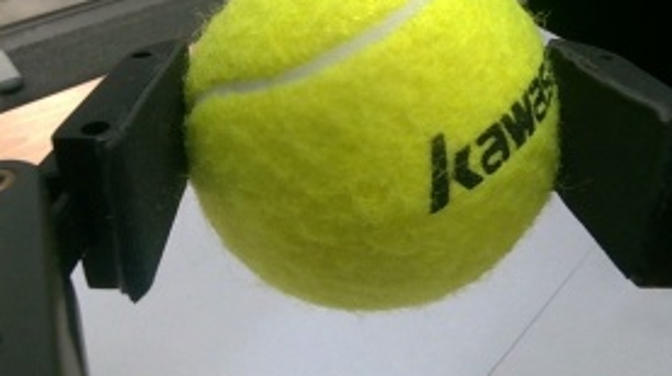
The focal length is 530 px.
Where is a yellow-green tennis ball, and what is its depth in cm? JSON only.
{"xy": [372, 93], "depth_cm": 6.2}
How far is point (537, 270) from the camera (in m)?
0.35
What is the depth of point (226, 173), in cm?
7.1
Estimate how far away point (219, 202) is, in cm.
7.5
